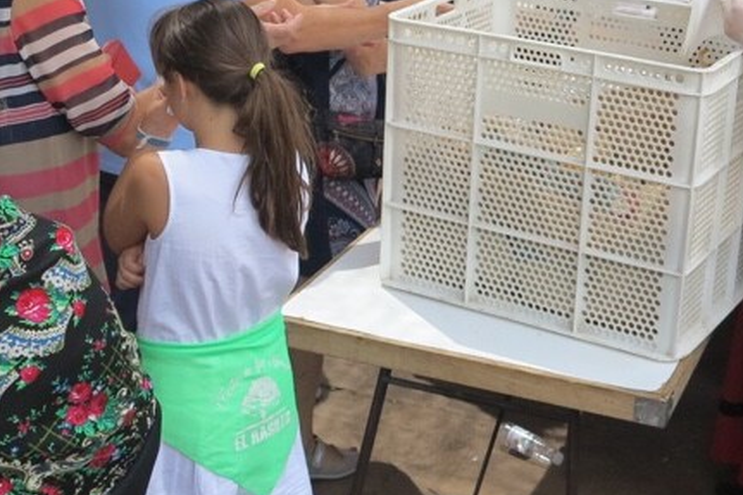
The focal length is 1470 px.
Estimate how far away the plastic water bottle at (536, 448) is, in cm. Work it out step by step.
Endpoints: (502, 435), (563, 459)
Physical span ≈ 19.2 cm
Span in pixels = √((563 − 502)² + (459 − 435)²) = 66 px
Distance = focal length × physical span / span in pixels = 1470 × 19.2 / 66 = 427.6 cm
